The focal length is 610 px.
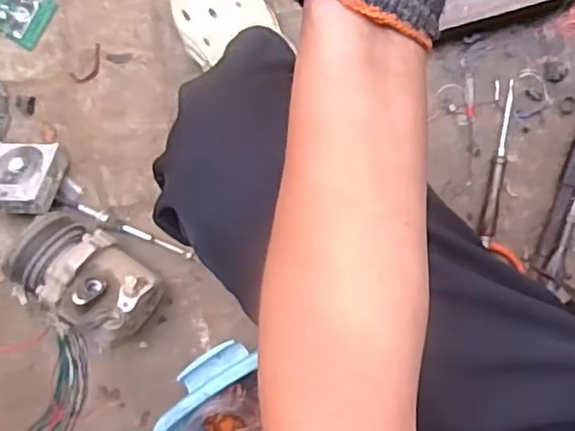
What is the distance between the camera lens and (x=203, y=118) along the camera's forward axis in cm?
35.9

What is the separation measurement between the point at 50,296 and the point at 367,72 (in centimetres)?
64.7

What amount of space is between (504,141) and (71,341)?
2.112 ft

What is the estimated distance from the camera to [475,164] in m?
0.759

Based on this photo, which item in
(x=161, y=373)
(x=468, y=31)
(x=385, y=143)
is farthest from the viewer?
(x=161, y=373)

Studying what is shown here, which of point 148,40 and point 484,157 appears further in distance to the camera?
point 148,40

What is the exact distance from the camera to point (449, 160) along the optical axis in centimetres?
77.6

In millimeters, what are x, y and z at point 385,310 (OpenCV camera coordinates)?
(46, 44, 277)

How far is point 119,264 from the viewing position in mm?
803

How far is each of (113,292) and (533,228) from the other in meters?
0.532

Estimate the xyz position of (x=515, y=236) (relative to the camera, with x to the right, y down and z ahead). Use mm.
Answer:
(298, 27, 762)

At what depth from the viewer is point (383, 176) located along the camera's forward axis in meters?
0.261

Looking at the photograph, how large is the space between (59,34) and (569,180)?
675 millimetres

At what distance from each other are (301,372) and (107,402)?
2.353 ft

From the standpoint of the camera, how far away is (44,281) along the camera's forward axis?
808mm

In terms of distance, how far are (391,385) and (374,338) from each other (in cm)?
2.9

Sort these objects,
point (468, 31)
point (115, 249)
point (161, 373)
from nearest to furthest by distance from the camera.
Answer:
point (468, 31) → point (115, 249) → point (161, 373)

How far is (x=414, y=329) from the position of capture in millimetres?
298

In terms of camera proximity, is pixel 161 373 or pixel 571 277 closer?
pixel 571 277

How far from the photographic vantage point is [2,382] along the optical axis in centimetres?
95.7

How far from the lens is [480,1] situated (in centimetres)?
68.4

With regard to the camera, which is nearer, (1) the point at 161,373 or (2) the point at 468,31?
(2) the point at 468,31

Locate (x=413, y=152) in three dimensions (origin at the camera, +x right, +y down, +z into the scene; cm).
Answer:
(5.7, -2.8, 26.8)
